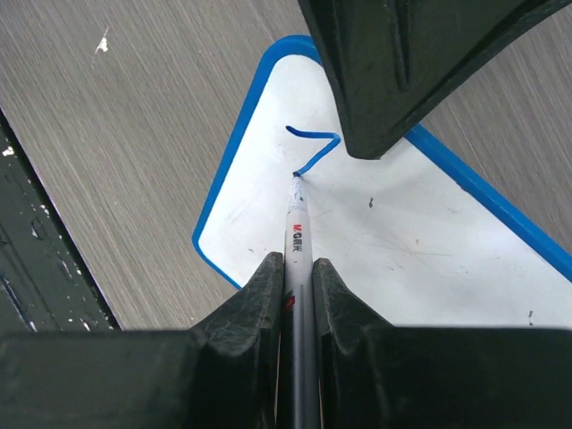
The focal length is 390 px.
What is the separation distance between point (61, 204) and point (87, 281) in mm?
68

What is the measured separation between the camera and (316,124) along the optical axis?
0.159 m

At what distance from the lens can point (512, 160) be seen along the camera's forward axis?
313 millimetres

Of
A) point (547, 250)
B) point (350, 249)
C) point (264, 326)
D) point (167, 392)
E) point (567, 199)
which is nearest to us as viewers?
point (167, 392)

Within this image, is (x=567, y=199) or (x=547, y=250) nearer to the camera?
(x=547, y=250)

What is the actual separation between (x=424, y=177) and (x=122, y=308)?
283 millimetres

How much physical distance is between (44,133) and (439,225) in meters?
0.323

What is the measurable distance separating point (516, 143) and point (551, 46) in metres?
0.085

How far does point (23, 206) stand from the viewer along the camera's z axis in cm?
33.2

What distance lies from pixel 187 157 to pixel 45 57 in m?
0.142

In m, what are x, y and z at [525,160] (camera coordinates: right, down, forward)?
(0.201, -0.045, 0.313)

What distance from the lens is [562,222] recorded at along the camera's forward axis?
0.313 meters

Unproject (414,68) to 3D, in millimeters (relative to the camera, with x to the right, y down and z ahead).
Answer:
(37, -42, 110)

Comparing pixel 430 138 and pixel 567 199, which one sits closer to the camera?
pixel 430 138

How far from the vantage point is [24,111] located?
0.330m

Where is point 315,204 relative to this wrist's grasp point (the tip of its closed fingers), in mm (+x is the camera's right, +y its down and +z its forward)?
(9, -25, 42)

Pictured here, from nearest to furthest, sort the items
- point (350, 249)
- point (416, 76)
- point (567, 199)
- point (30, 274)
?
point (416, 76), point (350, 249), point (567, 199), point (30, 274)

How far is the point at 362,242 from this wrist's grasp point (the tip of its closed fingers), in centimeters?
5.3

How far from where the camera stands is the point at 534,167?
313 millimetres

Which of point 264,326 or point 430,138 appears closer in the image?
point 264,326

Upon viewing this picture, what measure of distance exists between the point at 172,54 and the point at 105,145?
93 millimetres

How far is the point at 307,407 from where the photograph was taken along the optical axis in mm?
90

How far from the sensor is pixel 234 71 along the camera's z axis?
1.054 ft

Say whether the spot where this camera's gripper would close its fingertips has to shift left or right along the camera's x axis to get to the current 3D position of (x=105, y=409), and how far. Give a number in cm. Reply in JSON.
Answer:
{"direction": "left", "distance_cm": 2.0}

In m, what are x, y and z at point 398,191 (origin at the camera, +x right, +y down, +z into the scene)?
(0.046, -0.009, 0.157)

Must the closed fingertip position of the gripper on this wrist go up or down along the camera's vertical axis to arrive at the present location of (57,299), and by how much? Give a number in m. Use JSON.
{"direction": "down", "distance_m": 0.052}

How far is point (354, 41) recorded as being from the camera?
115 millimetres
